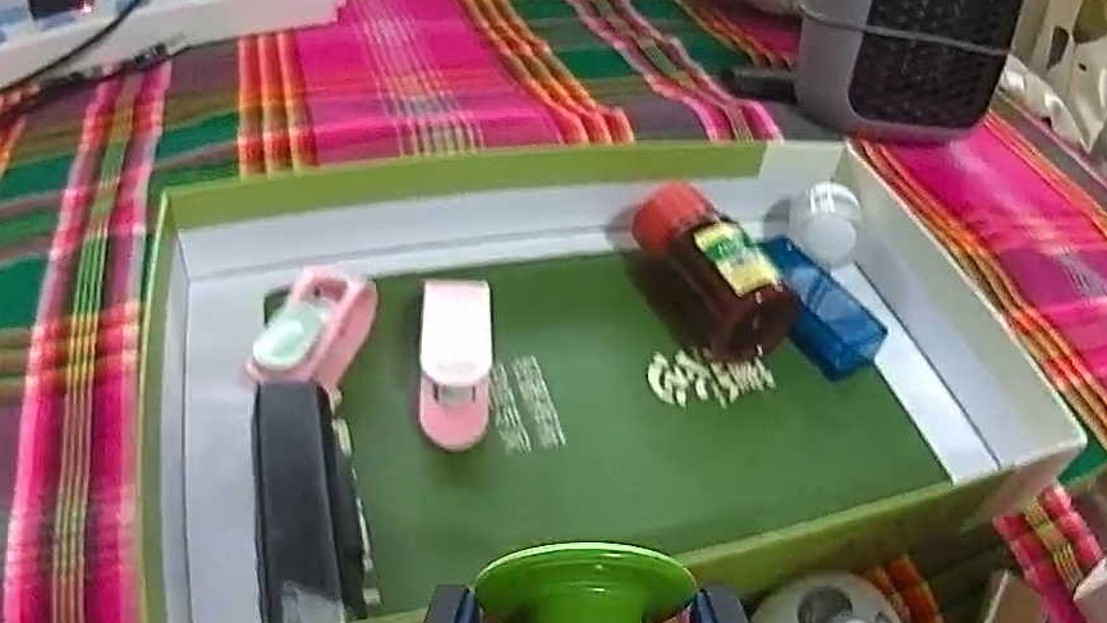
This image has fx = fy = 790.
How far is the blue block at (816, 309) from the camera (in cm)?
25.4
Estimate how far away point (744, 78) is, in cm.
37.2
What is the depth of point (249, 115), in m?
0.29
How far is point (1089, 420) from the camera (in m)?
0.25
